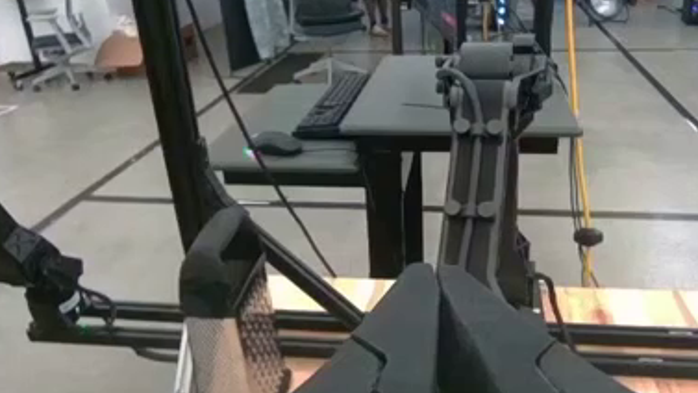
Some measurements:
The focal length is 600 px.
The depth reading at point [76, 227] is 306 cm.
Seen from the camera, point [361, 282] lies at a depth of 92 cm.
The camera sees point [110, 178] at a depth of 362 cm.
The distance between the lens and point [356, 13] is 499 cm.
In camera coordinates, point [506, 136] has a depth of 44 cm.
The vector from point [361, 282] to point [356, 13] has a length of 439 cm.
